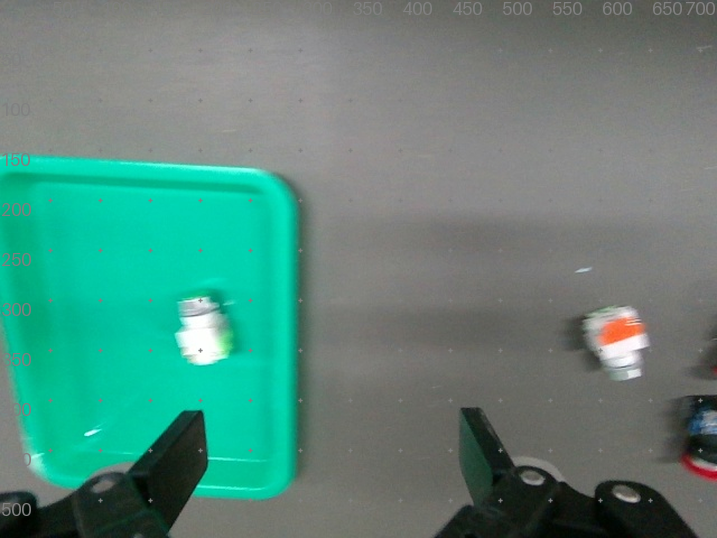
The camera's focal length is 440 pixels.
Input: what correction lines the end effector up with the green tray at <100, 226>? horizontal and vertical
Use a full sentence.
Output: To center the green tray at <100, 226> on the tool axis, the gripper moves 22.5 centimeters left and 8.5 centimeters up.
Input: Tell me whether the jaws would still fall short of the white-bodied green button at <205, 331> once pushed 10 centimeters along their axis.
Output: yes
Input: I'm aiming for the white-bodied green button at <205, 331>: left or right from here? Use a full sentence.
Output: To bring the tool in line with the white-bodied green button at <205, 331>, nudge it left.
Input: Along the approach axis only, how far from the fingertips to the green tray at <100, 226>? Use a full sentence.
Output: To be level with the green tray at <100, 226>, the gripper must still advance 23.3 centimeters.
